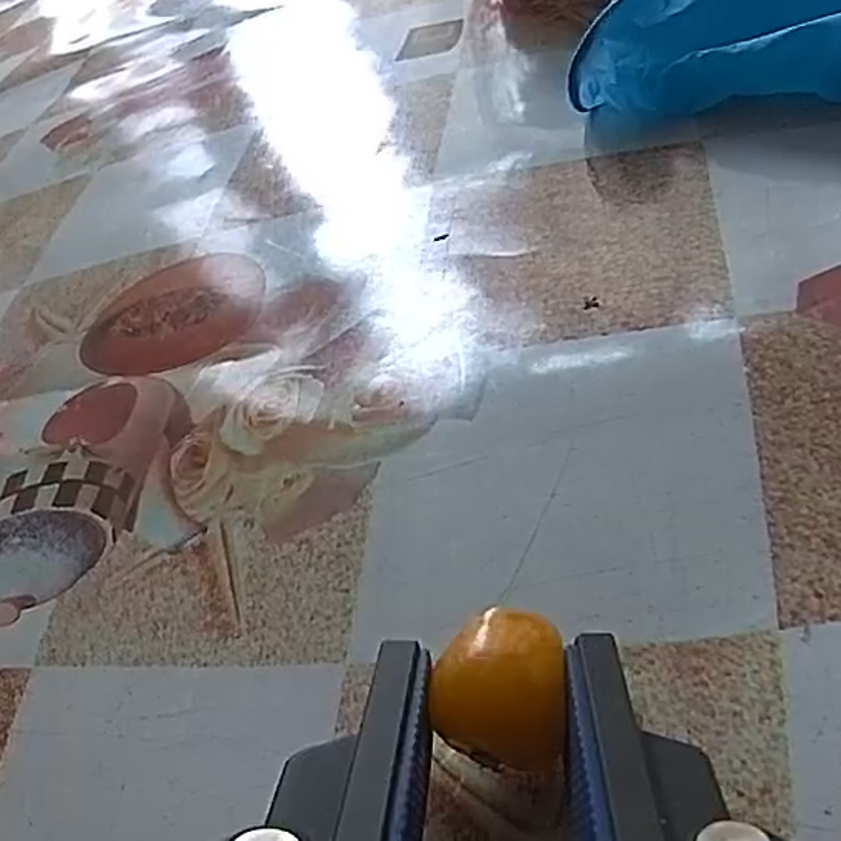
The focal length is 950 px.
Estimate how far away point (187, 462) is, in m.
0.19
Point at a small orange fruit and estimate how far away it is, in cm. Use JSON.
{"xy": [491, 685], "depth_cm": 11.1}
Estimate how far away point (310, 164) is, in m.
0.26
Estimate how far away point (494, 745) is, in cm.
11.2
